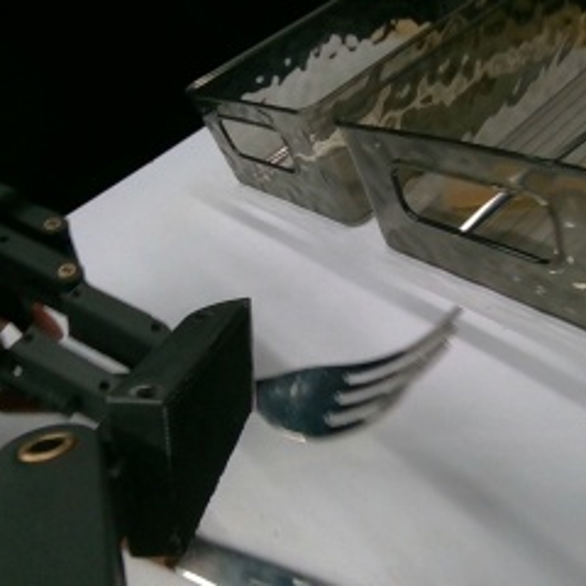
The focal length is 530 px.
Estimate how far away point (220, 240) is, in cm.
36.0
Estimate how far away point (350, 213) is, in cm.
31.2
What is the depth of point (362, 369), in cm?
23.4
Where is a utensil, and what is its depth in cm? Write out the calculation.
Location: (318, 401)
Edge pixels: (266, 419), (438, 356)
Span in pixels = √((438 − 266)² + (419 − 356)²) = 183 px
Real span ≈ 8.0 cm
Depth = focal length × real span / span in pixels = 530 × 8.0 / 183 = 23.2 cm
